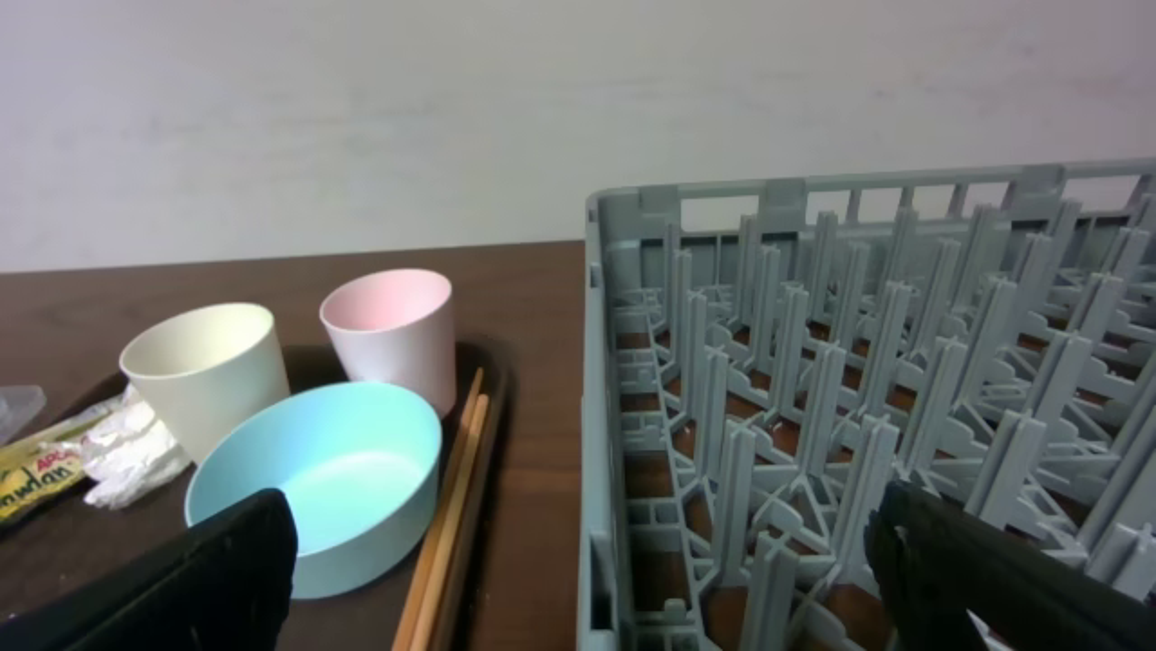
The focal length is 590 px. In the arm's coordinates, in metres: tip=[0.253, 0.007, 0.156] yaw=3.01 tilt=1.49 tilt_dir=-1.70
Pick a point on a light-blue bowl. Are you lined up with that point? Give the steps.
Light-blue bowl: at (338, 445)
Spot straight below the gripper: below the image
Gap right in the image ≈ -0.148 m
Gap up in the image ≈ 0.192 m
Image right, in the arm's axes = (cos(yaw), sin(yaw)) = (cos(3.01), sin(3.01)) = (-0.991, 0.131)
Image up, in the arm's axes = (-sin(yaw), cos(yaw)) = (-0.131, -0.991)
Move = gap right × image right + gap up × image up = -0.148 × (-0.991, 0.131) + 0.192 × (-0.131, -0.991) = (0.122, -0.210) m
Goal = tip + move = (0.253, 0.007) + (0.122, -0.210) = (0.375, -0.203) m
Distance to move = √(0.122² + (-0.210)²) = 0.243 m
Lined up (within 0.02 m)? 0.243 ≥ 0.02, so no
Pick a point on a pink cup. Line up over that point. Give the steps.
Pink cup: at (387, 344)
Spot straight below the gripper: below the image
Gap right in the image ≈ -0.109 m
Gap up in the image ≈ 0.209 m
Image right, in the arm's axes = (cos(yaw), sin(yaw)) = (cos(3.01), sin(3.01)) = (-0.991, 0.131)
Image up, in the arm's axes = (-sin(yaw), cos(yaw)) = (-0.131, -0.991)
Move = gap right × image right + gap up × image up = -0.109 × (-0.991, 0.131) + 0.209 × (-0.131, -0.991) = (0.081, -0.221) m
Goal = tip + move = (0.253, 0.007) + (0.081, -0.221) = (0.334, -0.214) m
Distance to move = √(0.081² + (-0.221)²) = 0.235 m
Lined up before moving (within 0.02 m)? 0.235 ≥ 0.02, so no
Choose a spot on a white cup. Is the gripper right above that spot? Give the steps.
White cup: at (214, 337)
Spot straight below the gripper: below the image
Gap right in the image ≈ -0.223 m
Gap up in the image ≈ 0.234 m
Image right, in the arm's axes = (cos(yaw), sin(yaw)) = (cos(3.01), sin(3.01)) = (-0.991, 0.131)
Image up, in the arm's axes = (-sin(yaw), cos(yaw)) = (-0.131, -0.991)
Move = gap right × image right + gap up × image up = -0.223 × (-0.991, 0.131) + 0.234 × (-0.131, -0.991) = (0.190, -0.261) m
Goal = tip + move = (0.253, 0.007) + (0.190, -0.261) = (0.443, -0.254) m
Distance to move = √(0.190² + (-0.261)²) = 0.323 m
Lined up (within 0.02 m)? 0.323 ≥ 0.02, so no
